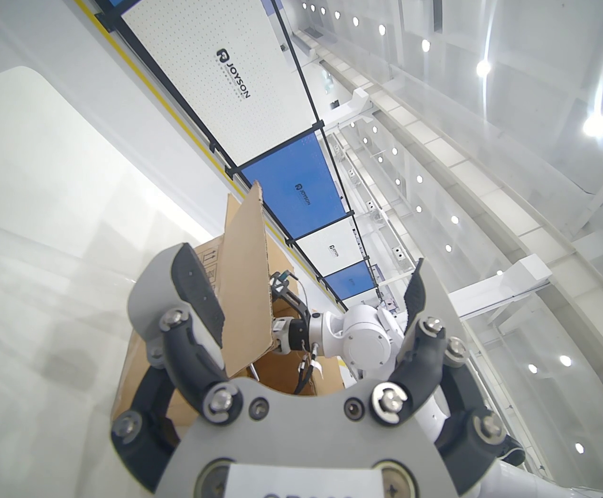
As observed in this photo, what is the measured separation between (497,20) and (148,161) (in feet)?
28.53

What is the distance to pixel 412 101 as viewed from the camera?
873.2 centimetres

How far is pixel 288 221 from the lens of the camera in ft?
10.73

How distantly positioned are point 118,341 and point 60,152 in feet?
0.98

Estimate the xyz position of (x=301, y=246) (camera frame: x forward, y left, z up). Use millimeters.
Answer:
(3722, -2, 39)

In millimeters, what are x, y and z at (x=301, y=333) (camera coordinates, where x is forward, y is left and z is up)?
(383, 0, -143)

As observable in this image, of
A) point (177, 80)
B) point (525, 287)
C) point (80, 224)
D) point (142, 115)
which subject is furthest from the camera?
point (525, 287)

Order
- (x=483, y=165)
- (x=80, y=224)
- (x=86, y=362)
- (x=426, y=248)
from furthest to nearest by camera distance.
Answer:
(x=426, y=248)
(x=483, y=165)
(x=80, y=224)
(x=86, y=362)

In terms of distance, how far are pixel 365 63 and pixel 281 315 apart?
12.51 metres

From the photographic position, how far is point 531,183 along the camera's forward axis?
6.00m

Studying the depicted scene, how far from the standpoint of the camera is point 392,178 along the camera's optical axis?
1015.8 centimetres

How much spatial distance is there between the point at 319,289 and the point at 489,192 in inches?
264.75

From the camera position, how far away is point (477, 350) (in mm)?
7399

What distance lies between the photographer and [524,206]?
6.21 m

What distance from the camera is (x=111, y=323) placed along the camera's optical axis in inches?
12.17

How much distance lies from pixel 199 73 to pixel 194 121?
1.324 ft

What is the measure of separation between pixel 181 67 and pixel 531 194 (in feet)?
29.04

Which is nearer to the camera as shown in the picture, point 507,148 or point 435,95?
point 507,148

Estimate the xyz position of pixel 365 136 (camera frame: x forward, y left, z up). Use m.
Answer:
(10.671, -3.041, 5.362)

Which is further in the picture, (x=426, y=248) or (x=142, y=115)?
(x=426, y=248)

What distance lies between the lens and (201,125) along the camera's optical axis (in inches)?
83.73

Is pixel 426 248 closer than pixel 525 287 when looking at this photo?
No

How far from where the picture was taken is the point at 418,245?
9.09 m
